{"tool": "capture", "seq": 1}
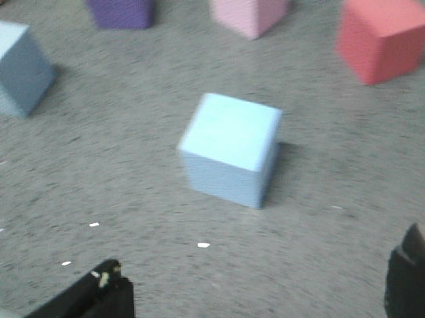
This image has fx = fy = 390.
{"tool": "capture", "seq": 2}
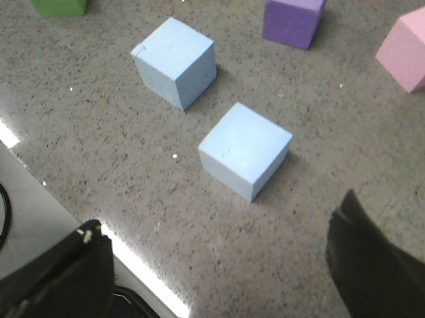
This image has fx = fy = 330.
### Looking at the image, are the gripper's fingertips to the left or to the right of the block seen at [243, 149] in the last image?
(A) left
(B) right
(A) left

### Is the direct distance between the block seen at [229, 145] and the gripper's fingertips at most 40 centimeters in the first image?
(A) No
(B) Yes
(B) Yes

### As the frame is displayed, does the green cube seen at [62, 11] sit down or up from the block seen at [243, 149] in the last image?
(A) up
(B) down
(A) up

